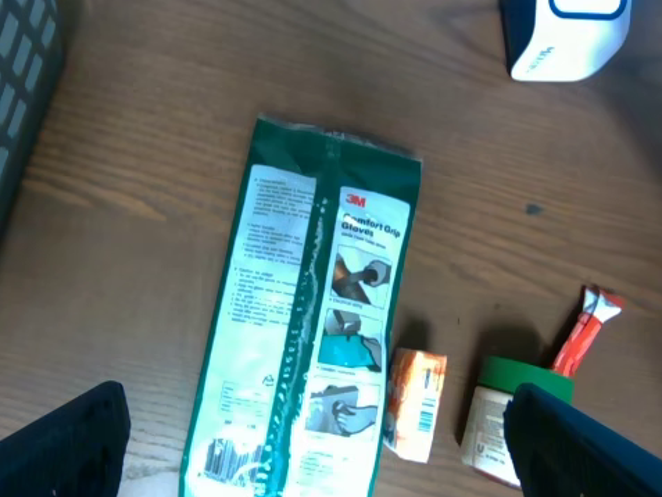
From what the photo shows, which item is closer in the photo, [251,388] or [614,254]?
[251,388]

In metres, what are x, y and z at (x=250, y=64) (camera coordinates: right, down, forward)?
(-0.072, -0.163, 0.397)

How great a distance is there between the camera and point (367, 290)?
0.335 meters

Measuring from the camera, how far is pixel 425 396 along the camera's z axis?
0.321 meters

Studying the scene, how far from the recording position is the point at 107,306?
344 mm

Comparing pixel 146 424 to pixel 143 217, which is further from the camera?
pixel 143 217

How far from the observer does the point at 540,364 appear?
396 millimetres

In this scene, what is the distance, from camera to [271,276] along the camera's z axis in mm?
321

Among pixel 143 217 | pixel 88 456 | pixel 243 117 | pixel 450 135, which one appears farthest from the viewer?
pixel 450 135

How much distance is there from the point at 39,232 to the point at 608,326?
491 mm

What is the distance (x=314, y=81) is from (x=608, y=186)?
296mm

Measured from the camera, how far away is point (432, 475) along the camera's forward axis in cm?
36.5

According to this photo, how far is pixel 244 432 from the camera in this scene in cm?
30.3

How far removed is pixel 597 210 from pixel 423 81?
203mm

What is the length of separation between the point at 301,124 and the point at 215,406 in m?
0.241

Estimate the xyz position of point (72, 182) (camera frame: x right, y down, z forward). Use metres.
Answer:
(-0.209, -0.053, 0.354)

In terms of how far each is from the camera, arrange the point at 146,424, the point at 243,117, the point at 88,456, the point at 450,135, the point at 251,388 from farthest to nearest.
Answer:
1. the point at 450,135
2. the point at 243,117
3. the point at 146,424
4. the point at 251,388
5. the point at 88,456

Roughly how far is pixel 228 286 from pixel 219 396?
7.5cm

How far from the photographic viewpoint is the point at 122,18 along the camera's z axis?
15.12 inches

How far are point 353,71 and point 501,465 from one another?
341 millimetres

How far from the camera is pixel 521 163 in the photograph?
0.425 m

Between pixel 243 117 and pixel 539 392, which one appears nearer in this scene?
pixel 539 392

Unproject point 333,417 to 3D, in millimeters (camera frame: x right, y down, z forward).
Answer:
(2, 118, 314)
